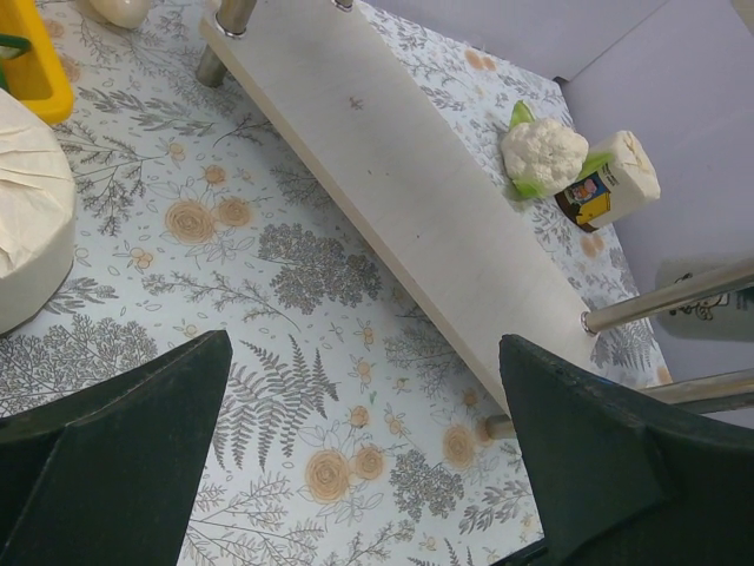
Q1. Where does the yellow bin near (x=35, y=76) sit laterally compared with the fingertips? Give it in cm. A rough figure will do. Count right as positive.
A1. -22

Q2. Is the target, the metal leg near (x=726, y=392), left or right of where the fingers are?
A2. right

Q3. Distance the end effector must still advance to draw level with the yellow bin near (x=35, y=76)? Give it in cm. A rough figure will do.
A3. 22

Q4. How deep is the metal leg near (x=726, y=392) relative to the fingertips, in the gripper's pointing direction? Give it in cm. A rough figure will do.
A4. 7

